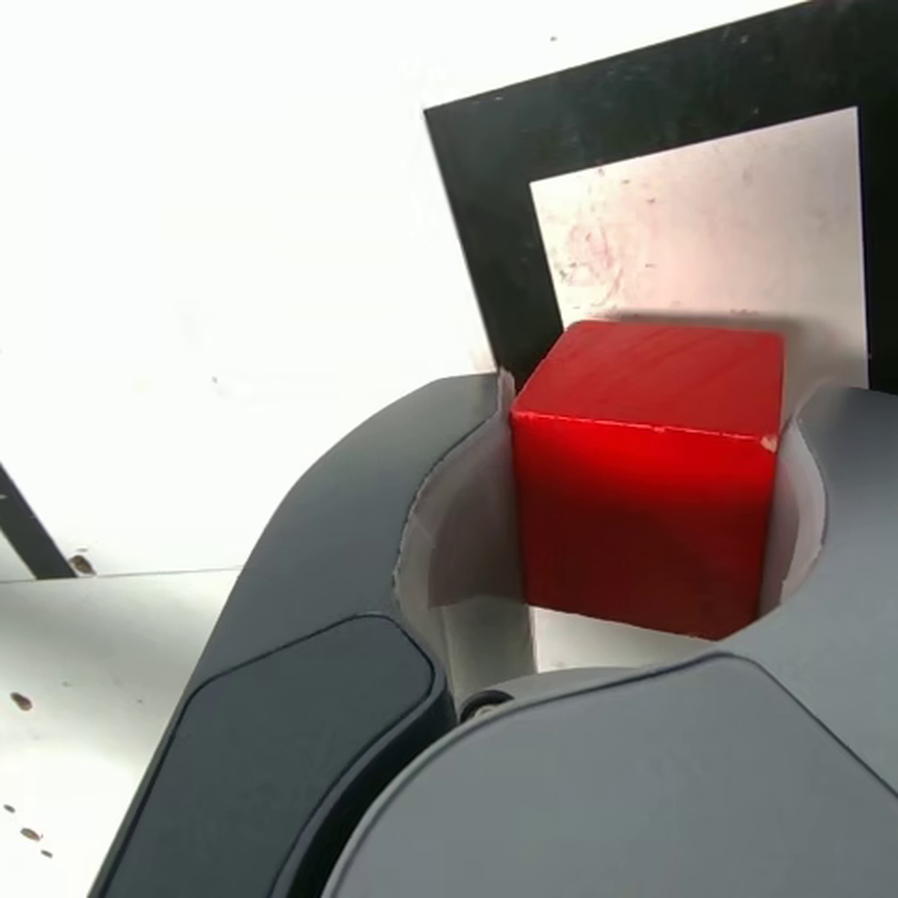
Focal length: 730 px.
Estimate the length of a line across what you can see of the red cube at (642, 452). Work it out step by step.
Actual size ≈ 5.4 cm
Opposite edges: (628, 622), (653, 324)
Apparent size = √((653 - 628)² + (622 - 324)²) = 299 px
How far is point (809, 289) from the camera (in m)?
0.146
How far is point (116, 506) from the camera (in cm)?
22.6
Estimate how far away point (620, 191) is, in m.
0.145
